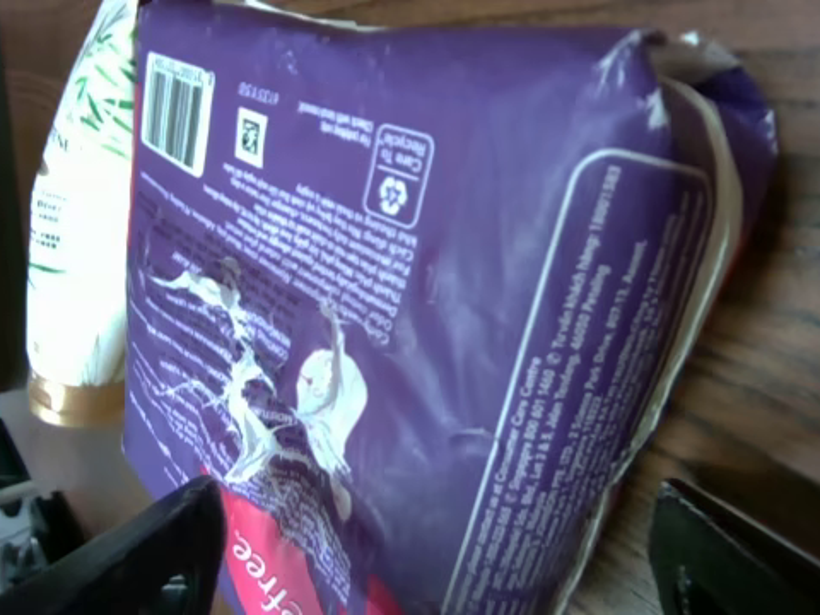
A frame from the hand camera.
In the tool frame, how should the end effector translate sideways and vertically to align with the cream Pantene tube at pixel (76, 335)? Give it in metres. It's 0.174 metres to the left and 0.053 metres down.
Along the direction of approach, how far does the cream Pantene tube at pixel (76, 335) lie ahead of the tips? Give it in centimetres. Roughly 16.3 centimetres.
